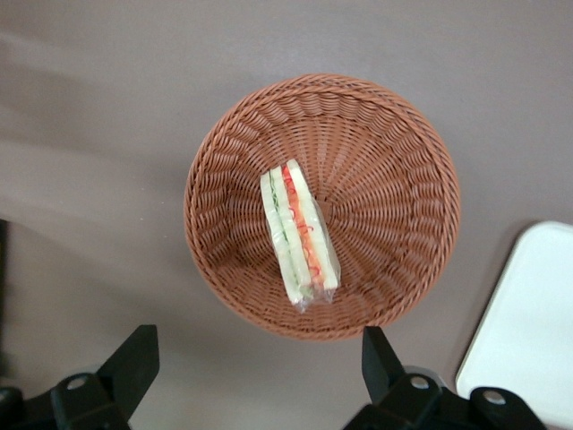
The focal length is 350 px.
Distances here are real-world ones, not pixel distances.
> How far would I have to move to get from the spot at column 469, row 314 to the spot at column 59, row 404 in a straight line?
0.468 meters
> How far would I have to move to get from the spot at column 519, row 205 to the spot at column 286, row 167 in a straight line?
0.282 meters
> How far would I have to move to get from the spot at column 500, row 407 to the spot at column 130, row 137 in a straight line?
0.429 meters
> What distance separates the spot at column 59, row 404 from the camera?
0.096 meters
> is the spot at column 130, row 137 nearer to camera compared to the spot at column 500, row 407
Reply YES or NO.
NO
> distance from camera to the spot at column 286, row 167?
0.372 meters
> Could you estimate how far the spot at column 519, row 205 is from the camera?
0.409 meters
